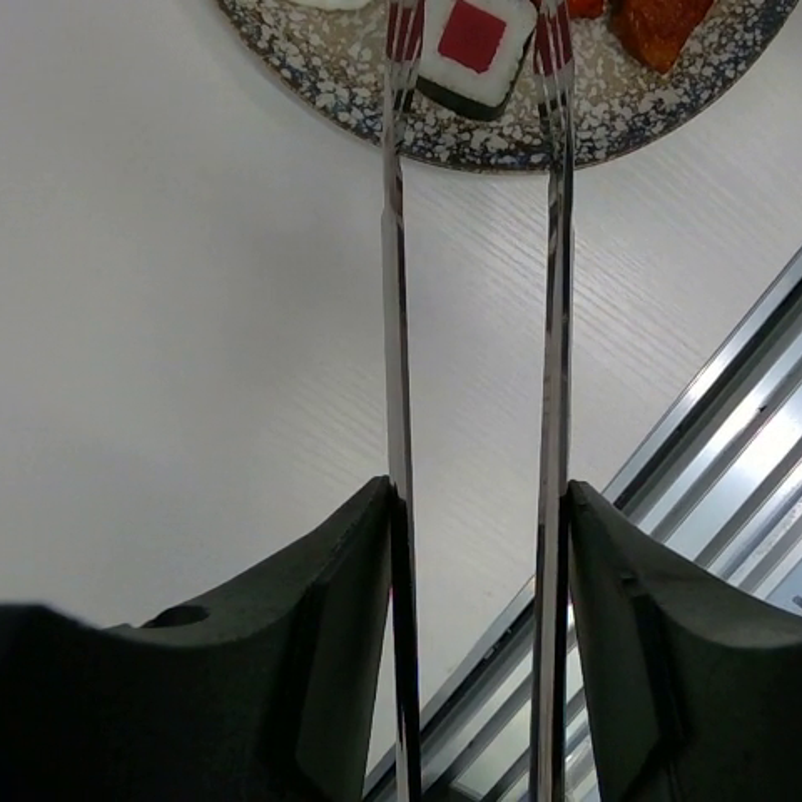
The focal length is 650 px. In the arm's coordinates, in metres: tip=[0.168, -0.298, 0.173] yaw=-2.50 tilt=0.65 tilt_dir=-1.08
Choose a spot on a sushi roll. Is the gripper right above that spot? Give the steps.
Sushi roll: at (477, 40)
Spot straight below the gripper: (448, 370)
Gap right in the picture ≈ 0.010 m
Gap up in the picture ≈ 0.131 m
Picture right, in the arm's axes = (cos(yaw), sin(yaw)) = (cos(-2.50), sin(-2.50)) = (-0.801, -0.598)
Picture up, in the arm's axes = (-sin(yaw), cos(yaw)) = (0.598, -0.801)
Move = gap right · picture right + gap up · picture up = 0.010 · (-0.801, -0.598) + 0.131 · (0.598, -0.801) = (0.070, -0.111) m
New position = tip + move = (0.168, -0.298) + (0.070, -0.111) = (0.238, -0.409) m
Length of the move = √(0.070² + (-0.111)²) = 0.131 m
Lined up (within 0.02 m)? 0.131 ≥ 0.02, so no
